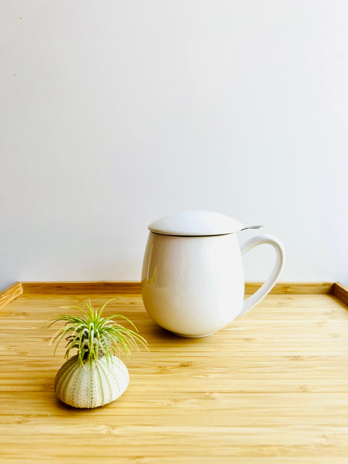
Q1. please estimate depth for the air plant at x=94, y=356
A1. 34.6cm

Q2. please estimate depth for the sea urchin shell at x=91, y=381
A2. 34.1cm

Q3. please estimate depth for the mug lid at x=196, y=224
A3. 41.2cm

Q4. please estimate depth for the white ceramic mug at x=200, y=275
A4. 41.0cm

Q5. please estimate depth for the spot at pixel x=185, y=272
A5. 41.0cm

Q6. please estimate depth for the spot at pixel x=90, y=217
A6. 56.4cm

